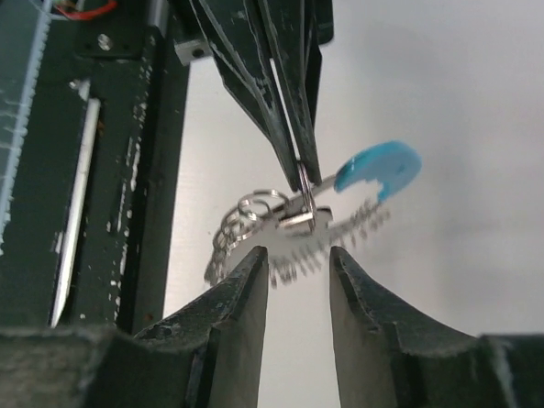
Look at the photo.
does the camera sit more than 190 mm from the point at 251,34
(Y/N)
N
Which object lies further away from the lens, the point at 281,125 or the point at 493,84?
point at 493,84
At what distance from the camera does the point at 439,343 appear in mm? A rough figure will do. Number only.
64
